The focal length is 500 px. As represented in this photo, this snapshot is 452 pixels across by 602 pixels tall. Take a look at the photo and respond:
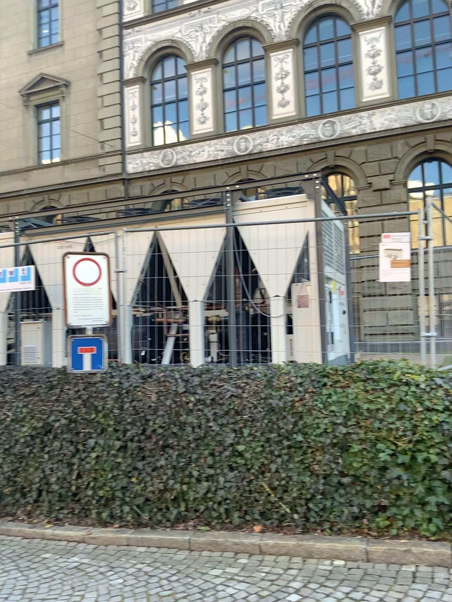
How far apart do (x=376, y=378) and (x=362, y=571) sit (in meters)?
1.44

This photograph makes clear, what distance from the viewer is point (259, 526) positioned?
168 inches

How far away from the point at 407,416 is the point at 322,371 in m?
0.82

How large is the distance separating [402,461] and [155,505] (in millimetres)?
2278

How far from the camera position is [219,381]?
4711mm

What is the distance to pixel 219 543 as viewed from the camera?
4.13 m

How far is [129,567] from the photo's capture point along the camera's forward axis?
12.7 ft

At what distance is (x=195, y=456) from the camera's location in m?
4.54

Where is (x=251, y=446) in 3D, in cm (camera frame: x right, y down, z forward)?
(23, 133, 435)

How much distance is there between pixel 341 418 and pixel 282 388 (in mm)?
579

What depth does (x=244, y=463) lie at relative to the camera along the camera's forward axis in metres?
4.35

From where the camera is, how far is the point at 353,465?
13.1ft

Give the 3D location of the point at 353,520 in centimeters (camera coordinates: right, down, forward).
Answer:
(102, 180, 399)

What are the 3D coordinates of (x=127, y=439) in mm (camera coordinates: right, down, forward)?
(-948, 1409, 4844)

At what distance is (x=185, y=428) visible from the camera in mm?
4637

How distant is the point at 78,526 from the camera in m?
4.74
